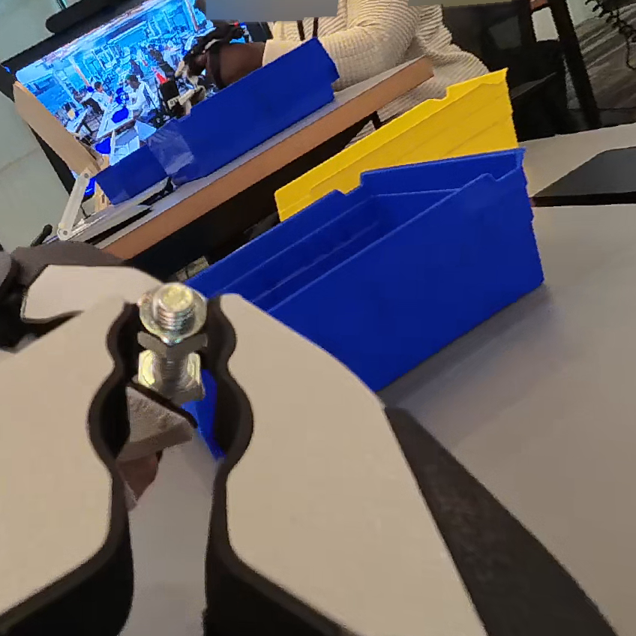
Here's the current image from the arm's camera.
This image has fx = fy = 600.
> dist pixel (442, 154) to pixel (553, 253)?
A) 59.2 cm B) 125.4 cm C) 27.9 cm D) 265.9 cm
C
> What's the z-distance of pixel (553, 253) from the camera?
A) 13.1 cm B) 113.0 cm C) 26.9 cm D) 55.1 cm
D
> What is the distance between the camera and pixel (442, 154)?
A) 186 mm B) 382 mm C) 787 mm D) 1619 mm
C
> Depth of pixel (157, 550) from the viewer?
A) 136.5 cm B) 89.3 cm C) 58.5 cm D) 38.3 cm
D
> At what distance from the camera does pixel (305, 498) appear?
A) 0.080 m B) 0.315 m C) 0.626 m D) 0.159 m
A
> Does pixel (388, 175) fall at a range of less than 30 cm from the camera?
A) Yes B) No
B
